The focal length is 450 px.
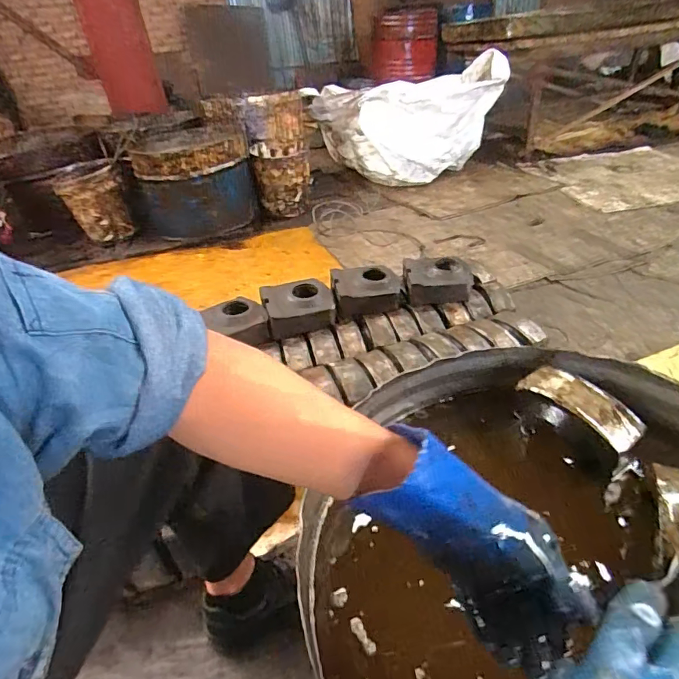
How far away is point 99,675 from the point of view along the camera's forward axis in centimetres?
78.7

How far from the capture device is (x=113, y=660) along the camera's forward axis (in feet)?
2.634

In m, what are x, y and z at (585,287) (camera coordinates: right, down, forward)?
(0.936, -0.199, 1.694)

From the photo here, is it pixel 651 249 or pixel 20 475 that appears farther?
pixel 651 249

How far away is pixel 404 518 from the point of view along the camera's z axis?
345 mm

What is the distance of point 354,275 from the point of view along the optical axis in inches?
52.77

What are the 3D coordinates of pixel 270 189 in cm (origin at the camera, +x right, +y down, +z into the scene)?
(-38.4, -84.0, 252.3)

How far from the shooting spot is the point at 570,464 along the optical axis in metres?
0.646

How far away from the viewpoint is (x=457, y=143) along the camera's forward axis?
2.654 metres

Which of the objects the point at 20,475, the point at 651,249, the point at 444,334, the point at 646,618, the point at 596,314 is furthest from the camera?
the point at 651,249

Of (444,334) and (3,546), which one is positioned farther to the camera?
(444,334)

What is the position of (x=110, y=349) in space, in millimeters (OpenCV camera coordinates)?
(-143, 6, 288)

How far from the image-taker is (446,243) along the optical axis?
2141mm

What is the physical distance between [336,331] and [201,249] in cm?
140.8

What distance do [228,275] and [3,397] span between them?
1.957 meters

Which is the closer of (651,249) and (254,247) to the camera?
(651,249)

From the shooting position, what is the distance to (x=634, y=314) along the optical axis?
4.988 ft

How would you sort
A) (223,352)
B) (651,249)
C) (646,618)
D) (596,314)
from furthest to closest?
(651,249), (596,314), (223,352), (646,618)

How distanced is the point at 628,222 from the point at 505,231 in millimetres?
614

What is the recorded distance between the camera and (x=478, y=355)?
2.362 ft

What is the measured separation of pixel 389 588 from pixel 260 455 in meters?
0.264

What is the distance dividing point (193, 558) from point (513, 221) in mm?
2159

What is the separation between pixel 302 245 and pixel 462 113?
1286 mm
